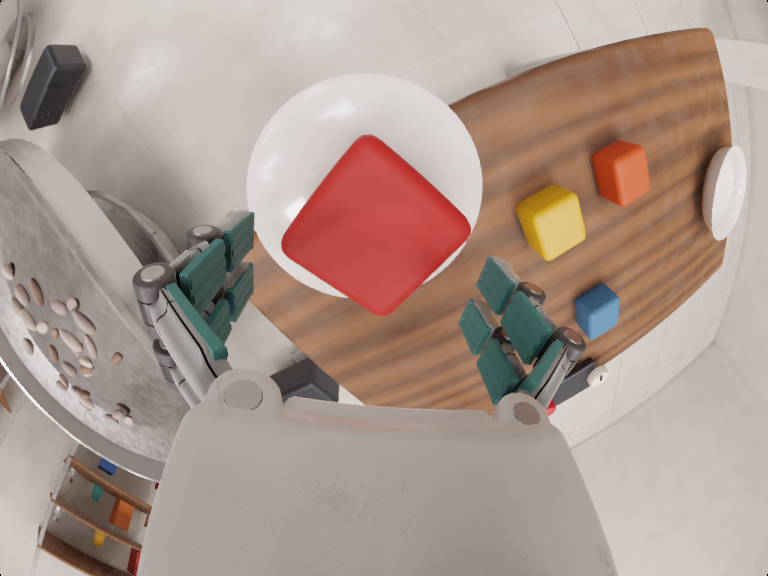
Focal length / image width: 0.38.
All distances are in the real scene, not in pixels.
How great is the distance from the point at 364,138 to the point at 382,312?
0.110 metres

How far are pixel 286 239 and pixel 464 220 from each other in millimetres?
106

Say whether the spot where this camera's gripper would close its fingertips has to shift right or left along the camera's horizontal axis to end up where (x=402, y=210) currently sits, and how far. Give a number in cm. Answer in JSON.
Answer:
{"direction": "right", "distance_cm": 1.9}

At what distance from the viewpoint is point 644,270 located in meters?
0.341

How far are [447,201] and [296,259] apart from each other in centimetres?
9.5

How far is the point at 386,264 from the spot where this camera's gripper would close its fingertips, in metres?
0.026

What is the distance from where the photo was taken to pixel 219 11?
59.4cm

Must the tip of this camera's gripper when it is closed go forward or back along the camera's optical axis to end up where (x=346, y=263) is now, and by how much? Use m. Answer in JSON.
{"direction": "forward", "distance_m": 0.021}

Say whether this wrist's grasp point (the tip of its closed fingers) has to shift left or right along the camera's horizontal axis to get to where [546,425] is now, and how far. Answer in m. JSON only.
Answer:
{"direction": "right", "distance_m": 0.046}

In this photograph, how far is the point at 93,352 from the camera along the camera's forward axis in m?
0.607

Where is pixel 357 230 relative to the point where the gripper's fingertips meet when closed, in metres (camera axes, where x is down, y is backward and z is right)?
(-0.025, -0.011, -0.006)

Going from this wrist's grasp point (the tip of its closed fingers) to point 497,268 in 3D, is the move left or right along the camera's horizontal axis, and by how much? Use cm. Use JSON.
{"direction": "right", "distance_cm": 6.5}

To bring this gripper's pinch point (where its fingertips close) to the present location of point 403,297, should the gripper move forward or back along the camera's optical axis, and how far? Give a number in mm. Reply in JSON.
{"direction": "forward", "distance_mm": 38}

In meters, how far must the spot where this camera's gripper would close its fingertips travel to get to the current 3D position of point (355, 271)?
0.026

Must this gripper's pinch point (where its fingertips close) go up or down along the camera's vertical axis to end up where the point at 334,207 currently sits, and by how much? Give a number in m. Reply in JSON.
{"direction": "up", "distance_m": 0.036}

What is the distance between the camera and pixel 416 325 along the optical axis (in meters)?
0.359

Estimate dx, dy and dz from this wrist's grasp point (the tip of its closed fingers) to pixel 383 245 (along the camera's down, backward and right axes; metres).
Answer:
(-0.017, -0.017, 0.008)

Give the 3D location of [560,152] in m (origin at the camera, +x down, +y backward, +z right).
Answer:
(-0.147, -0.248, 0.191)

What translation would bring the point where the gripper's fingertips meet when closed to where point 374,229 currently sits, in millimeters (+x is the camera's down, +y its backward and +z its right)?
(-25, -11, 3)

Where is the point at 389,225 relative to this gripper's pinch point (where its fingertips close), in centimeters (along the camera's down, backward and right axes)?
(-2.7, -1.0, 1.2)
